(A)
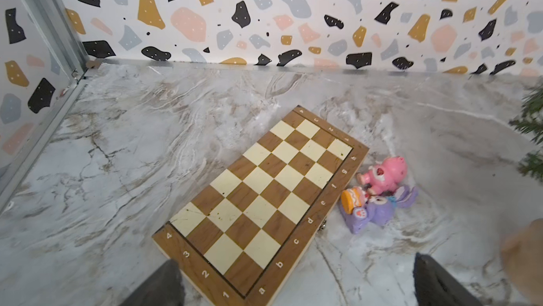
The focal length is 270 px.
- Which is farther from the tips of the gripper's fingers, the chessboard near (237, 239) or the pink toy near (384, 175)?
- The pink toy.
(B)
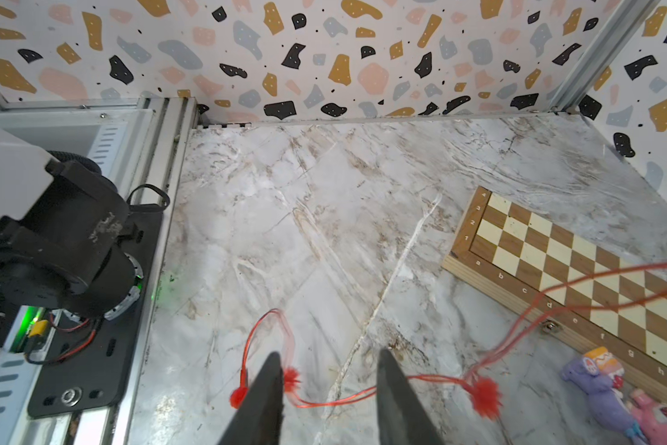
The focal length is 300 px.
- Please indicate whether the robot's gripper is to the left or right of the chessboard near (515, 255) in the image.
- Left.
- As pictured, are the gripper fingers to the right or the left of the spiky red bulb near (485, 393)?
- Left.
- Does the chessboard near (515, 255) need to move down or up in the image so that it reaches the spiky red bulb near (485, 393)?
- Down.
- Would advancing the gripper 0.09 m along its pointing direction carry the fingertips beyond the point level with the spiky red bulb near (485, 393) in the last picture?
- No.
